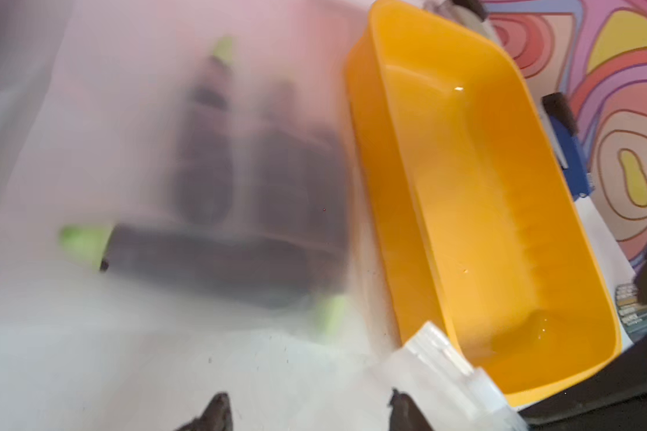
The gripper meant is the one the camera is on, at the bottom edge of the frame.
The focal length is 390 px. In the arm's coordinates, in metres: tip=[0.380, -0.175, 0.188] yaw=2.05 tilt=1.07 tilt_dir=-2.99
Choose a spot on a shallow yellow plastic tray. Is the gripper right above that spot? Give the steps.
Shallow yellow plastic tray: pixel (445, 189)
Going straight down, the gripper lands at: (161, 421)
Offset right in the image ≈ 0.269 m
Offset up in the image ≈ 0.213 m
Image right, in the arm's axes = (cos(yaw), sin(yaw)) = (cos(2.05), sin(2.05)) = (-0.461, 0.887)
Image up, in the arm's axes = (-sin(yaw), cos(yaw)) = (-0.887, -0.461)
Move = offset right · image right + offset up · image up = 0.269 · (-0.461, 0.887) + 0.213 · (-0.887, -0.461) = (-0.313, 0.140) m
Target = tip + move = (0.380, -0.175) + (-0.313, 0.140) = (0.067, -0.035) m
Length of the move = √((-0.313)² + 0.140²) = 0.343 m
Lined up (within 0.02 m)? 0.343 ≥ 0.02, so no
